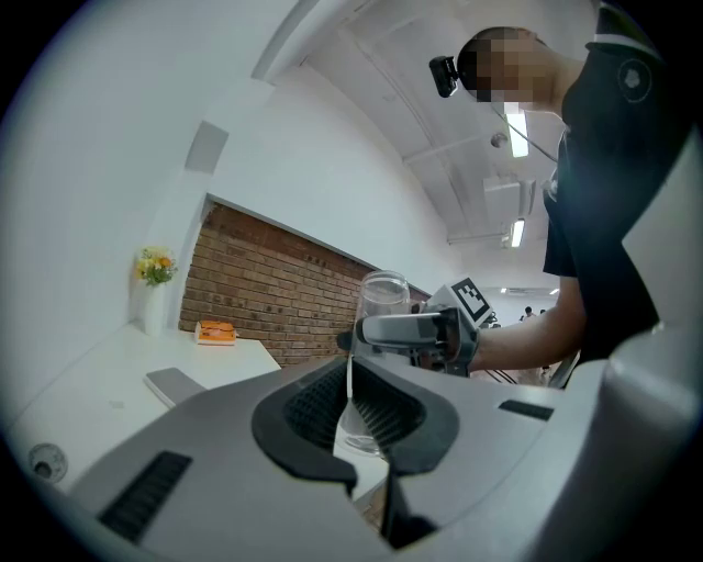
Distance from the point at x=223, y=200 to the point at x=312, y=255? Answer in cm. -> 66.7
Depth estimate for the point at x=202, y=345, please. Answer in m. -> 0.477
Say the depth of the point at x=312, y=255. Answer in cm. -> 118.2
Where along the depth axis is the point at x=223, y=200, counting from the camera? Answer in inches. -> 26.3
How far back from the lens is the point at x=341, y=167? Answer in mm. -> 1170
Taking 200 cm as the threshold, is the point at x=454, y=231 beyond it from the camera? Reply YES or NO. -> YES.
